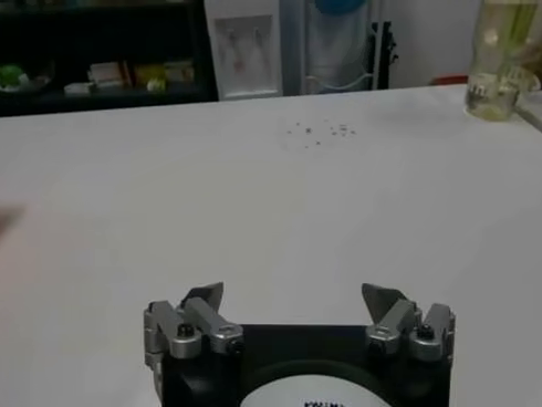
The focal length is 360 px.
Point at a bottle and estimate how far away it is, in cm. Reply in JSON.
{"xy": [517, 23], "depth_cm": 47.7}
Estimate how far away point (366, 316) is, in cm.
29.9
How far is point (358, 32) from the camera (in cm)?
186.4
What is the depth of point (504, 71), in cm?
52.1
